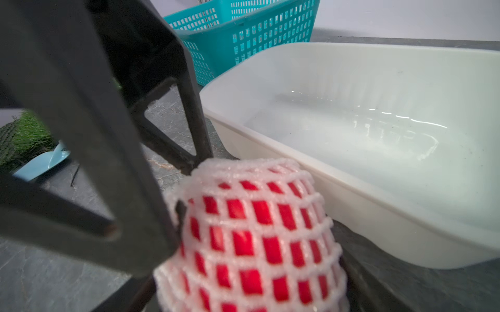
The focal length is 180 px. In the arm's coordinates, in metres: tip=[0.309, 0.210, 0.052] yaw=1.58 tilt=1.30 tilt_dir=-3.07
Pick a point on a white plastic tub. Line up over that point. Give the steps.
White plastic tub: at (384, 116)
Where the gripper would land: (252, 251)
Offset right in the image ~ 0.134 m
Offset up in the image ~ 0.122 m
Image right, in the arm's axes = (cos(yaw), sin(yaw)) = (cos(1.58), sin(1.58)) = (-0.009, 1.000)
Image up, in the arm's axes = (-sin(yaw), cos(yaw)) = (-1.000, -0.009)
Move = offset right * image right + offset up * image up = 0.134 * (-0.009, 1.000) + 0.122 * (-1.000, -0.009) = (-0.123, 0.133) m
New position = tip + move = (0.309, 0.210) + (-0.123, 0.133) = (0.186, 0.343) m
Length of the move = sqrt((-0.123)**2 + 0.133**2) = 0.181 m
Lined up before the move (within 0.02 m)? 0.181 >= 0.02, so no
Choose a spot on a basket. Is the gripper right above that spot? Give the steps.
Basket: at (226, 30)
Where the gripper would land: (252, 251)
Offset right in the image ~ -0.017 m
Offset up in the image ~ 0.201 m
Image right, in the arm's axes = (cos(yaw), sin(yaw)) = (cos(1.58), sin(1.58)) = (-0.009, 1.000)
Image up, in the arm's axes = (-sin(yaw), cos(yaw)) = (-1.000, -0.009)
Move = offset right * image right + offset up * image up = -0.017 * (-0.009, 1.000) + 0.201 * (-1.000, -0.009) = (-0.201, -0.019) m
New position = tip + move = (0.309, 0.210) + (-0.201, -0.019) = (0.108, 0.191) m
Length of the move = sqrt((-0.201)**2 + (-0.019)**2) = 0.202 m
Lined up (within 0.02 m)? 0.202 >= 0.02, so no
